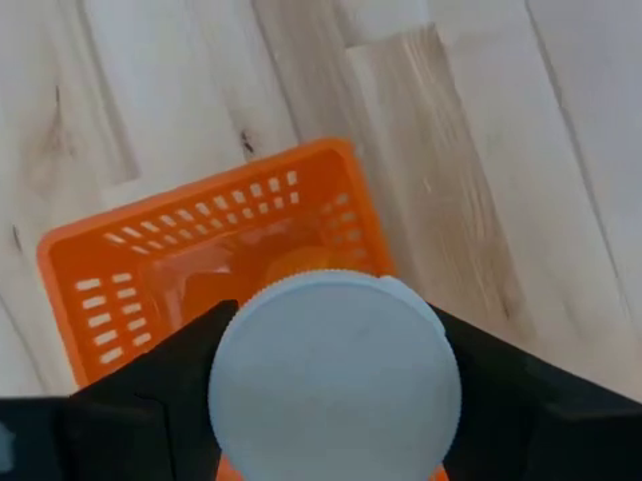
Of the pair point [24, 66] and point [325, 318], the one farther out is point [24, 66].
The camera is separated from point [32, 96] by 19 cm.
The estimated depth of point [290, 290] from the camera is 8 cm.
The z-distance from the camera to point [59, 76] is 20 cm.
Of point [155, 456] and point [82, 293], the one in front from the camera's view is point [155, 456].
The distance of point [82, 293] from point [59, 76] is about 11 cm.
